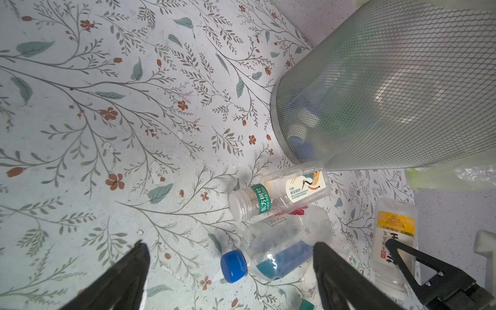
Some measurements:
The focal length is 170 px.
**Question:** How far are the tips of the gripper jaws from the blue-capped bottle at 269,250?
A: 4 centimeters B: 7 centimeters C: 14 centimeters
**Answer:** C

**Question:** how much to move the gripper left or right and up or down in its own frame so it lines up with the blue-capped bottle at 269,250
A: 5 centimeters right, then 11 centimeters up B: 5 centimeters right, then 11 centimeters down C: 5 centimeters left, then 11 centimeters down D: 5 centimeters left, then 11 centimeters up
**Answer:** B

